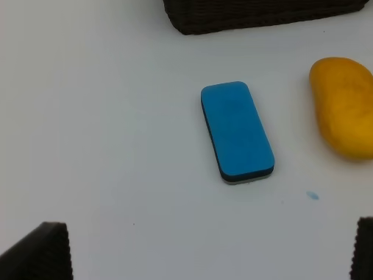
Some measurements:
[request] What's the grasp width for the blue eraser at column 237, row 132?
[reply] 5.0 cm.
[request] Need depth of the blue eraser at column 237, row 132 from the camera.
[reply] 41.6 cm.
